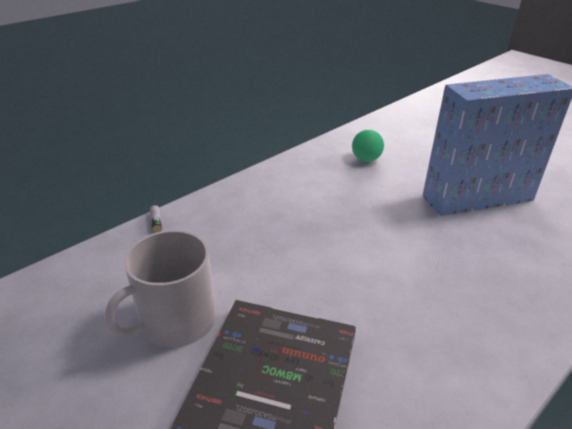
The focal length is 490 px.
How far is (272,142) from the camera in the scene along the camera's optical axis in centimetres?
254.2

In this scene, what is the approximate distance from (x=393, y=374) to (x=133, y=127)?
244.8 cm

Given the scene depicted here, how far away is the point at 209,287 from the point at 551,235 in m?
0.500

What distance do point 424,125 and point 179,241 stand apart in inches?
24.58

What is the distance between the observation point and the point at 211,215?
2.432 ft

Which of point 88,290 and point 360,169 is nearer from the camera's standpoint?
point 88,290

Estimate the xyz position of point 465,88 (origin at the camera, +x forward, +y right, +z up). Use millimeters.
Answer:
(663, 243, 172)

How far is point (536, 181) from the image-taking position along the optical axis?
0.751 metres

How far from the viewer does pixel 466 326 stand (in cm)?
56.9

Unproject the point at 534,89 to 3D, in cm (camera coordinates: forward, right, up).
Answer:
(65.8, 33.5, 16.8)

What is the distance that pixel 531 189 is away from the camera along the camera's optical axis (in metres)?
0.758

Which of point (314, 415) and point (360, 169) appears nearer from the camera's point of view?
point (314, 415)

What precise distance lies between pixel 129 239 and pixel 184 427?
0.321 metres

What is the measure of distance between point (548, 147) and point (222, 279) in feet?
1.666

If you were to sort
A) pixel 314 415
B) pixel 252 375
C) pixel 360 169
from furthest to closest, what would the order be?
pixel 360 169 → pixel 252 375 → pixel 314 415

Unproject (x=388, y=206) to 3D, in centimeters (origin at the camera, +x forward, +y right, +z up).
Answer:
(76.3, 16.0, 1.3)

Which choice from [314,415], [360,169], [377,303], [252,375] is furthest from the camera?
[360,169]

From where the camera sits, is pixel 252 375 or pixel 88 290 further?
pixel 88 290

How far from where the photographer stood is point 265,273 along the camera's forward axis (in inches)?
25.18

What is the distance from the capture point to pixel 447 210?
29.06 inches

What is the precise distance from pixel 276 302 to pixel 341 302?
80 millimetres

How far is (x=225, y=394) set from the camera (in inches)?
18.85

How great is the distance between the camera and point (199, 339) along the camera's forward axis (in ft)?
1.814
